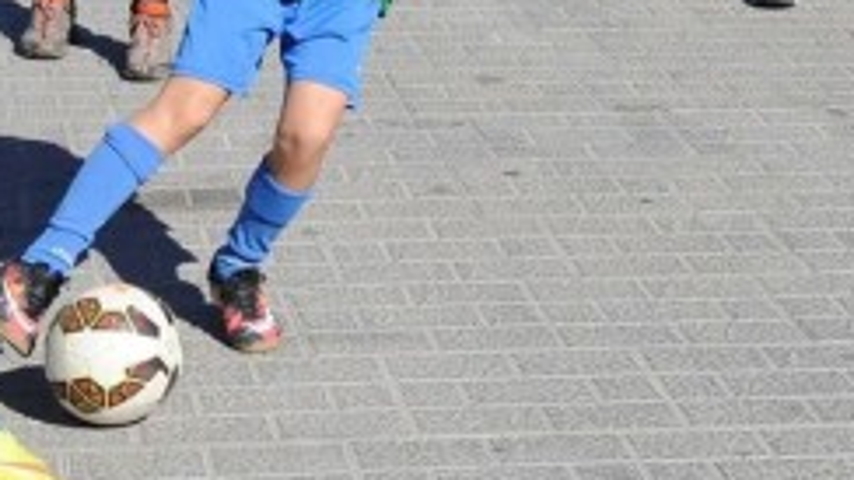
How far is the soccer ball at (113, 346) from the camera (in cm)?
468.0
